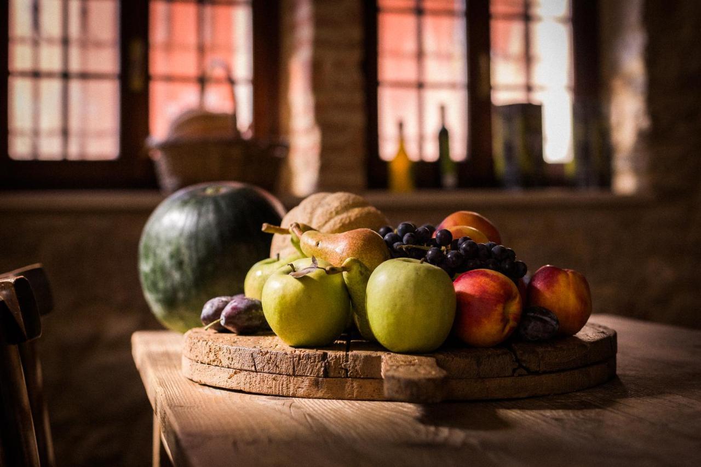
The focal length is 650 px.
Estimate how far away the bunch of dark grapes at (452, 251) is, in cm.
93.8
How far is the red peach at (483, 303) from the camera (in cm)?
85.2
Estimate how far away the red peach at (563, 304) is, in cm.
93.5
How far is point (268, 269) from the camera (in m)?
1.041
